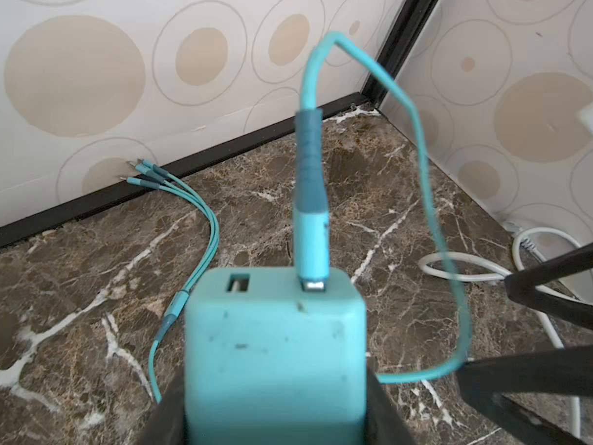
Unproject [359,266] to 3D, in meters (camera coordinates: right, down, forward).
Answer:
(0.063, 0.041, 0.349)

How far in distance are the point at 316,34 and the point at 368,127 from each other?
0.475 feet

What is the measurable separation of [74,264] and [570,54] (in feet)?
1.791

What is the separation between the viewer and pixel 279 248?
0.335 m

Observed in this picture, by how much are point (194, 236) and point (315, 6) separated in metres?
0.268

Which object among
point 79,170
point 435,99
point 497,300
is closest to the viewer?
point 79,170

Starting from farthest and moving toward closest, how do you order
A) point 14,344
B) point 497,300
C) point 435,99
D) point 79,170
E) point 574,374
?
point 435,99 > point 497,300 > point 79,170 > point 14,344 > point 574,374

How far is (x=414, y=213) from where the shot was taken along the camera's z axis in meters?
0.409

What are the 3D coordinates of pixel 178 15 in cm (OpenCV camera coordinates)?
(-10.2, -16.5, 26.2)

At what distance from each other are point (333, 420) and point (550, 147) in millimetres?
485

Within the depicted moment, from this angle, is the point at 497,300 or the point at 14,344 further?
the point at 497,300

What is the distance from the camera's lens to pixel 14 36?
20.0 cm

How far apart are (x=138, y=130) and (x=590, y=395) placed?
1.178ft

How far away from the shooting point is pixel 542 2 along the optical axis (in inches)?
14.66

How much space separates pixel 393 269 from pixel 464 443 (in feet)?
0.474

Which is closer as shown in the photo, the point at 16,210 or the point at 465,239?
the point at 16,210

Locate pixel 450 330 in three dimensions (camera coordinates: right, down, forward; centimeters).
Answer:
(14.8, 9.7, 34.1)

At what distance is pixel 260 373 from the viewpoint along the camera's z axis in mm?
71

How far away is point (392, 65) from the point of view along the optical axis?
0.499 m

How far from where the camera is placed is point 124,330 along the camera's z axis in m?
0.258

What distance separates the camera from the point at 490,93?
448 mm

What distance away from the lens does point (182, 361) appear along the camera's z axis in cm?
26.0

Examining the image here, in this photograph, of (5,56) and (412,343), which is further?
(412,343)
